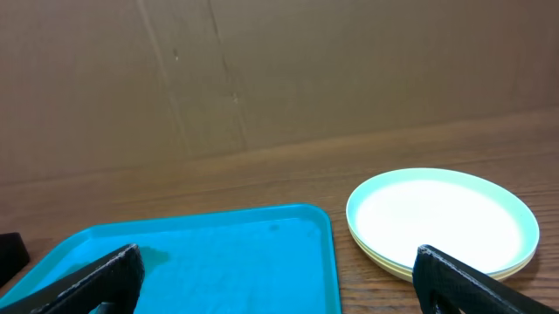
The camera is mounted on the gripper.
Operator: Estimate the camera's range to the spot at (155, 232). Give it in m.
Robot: Approximately 0.433 metres.
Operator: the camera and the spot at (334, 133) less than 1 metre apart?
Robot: Yes.
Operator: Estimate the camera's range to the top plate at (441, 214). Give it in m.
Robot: Looks like 0.343 metres.
